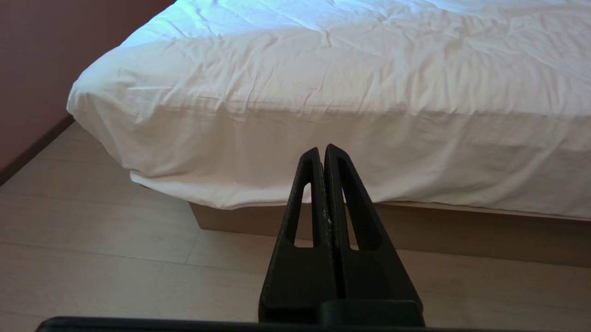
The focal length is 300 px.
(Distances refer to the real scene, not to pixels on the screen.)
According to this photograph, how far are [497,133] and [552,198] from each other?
0.21 m

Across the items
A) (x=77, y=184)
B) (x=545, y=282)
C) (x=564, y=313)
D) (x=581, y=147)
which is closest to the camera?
(x=581, y=147)

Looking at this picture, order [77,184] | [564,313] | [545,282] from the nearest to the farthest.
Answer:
[564,313] < [545,282] < [77,184]

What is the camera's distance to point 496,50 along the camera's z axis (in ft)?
2.03

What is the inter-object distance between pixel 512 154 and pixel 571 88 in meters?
0.14

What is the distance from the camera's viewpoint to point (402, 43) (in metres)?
0.66

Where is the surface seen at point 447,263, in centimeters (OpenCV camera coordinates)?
(46.4, 28.5, 90.3)

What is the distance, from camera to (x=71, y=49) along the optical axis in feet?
4.90

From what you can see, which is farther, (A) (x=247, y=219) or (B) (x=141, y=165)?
(A) (x=247, y=219)

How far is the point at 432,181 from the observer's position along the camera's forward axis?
595 millimetres

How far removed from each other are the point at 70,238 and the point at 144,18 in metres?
1.55

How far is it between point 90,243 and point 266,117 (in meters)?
0.85

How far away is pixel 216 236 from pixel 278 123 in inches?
22.61

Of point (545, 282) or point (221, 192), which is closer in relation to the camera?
point (221, 192)

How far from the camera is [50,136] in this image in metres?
1.40

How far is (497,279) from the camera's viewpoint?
2.815 ft

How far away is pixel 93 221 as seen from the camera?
108.3cm

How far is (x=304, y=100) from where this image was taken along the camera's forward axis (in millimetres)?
561

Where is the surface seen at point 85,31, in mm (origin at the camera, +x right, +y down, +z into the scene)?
(-1077, -717, 1560)

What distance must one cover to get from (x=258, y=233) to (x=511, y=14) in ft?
3.09

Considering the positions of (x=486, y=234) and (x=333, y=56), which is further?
(x=486, y=234)

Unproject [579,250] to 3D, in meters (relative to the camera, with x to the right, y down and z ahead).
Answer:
(0.790, 0.225, 0.823)

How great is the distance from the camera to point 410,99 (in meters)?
0.54
